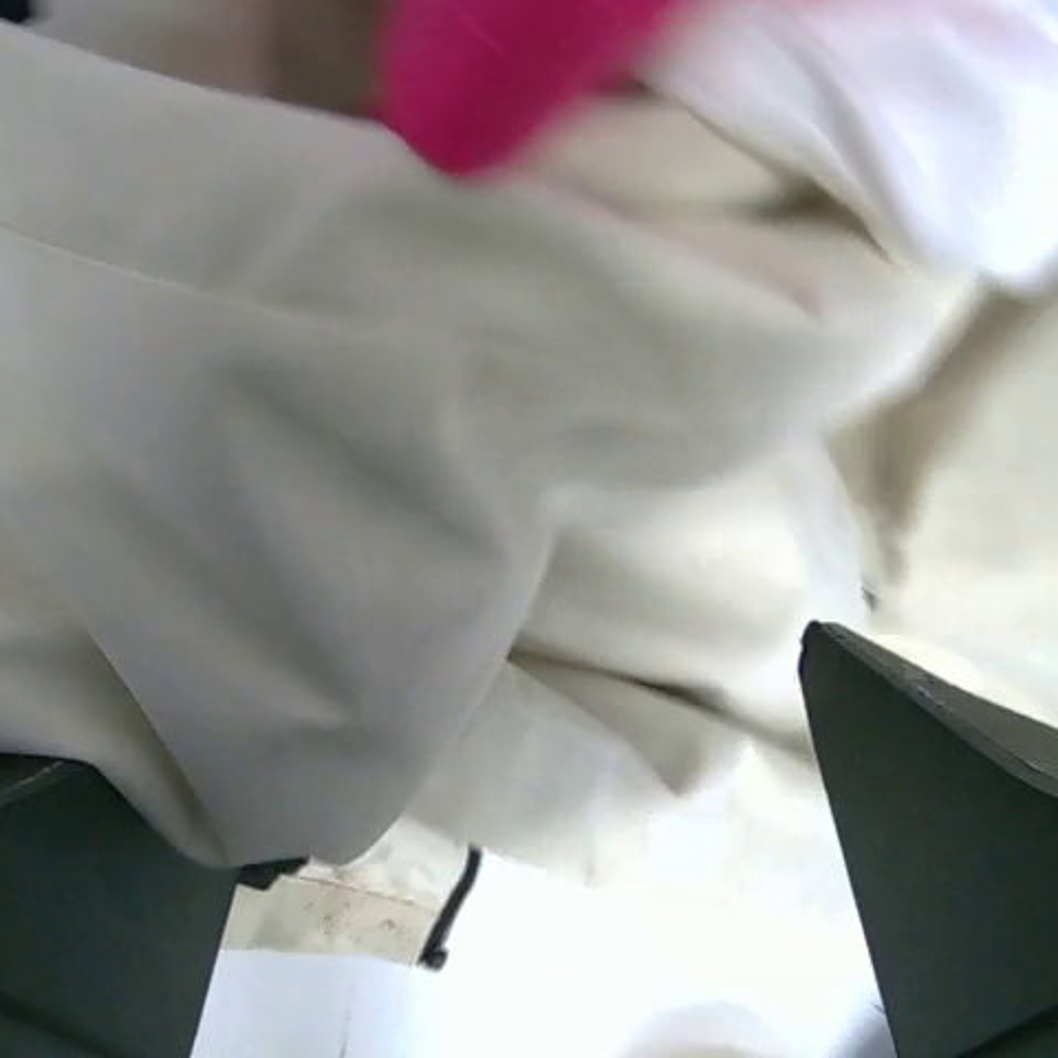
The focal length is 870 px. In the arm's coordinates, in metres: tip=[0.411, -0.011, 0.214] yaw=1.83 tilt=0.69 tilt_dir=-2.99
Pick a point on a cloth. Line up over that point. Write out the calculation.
Cloth: at (201, 519)
Where the gripper would land: (506, 485)
Error right in the image ≈ -0.045 m
Error up in the image ≈ 0.029 m (measured parallel to the ground, though from here the point appears below the landing spot)
Image right, in the arm's axes = (cos(yaw), sin(yaw)) = (cos(1.83), sin(1.83)) = (-0.256, 0.967)
Image up, in the arm's axes = (-sin(yaw), cos(yaw)) = (-0.967, -0.256)
Move = error right × image right + error up × image up = -0.045 × (-0.256, 0.967) + 0.029 × (-0.967, -0.256) = (-0.017, -0.051) m
Target = tip + move = (0.411, -0.011) + (-0.017, -0.051) = (0.394, -0.062) m
Distance to move = √((-0.017)² + (-0.051)²) = 0.054 m
Already lined up (within 0.02 m)? 0.054 ≥ 0.02, so no
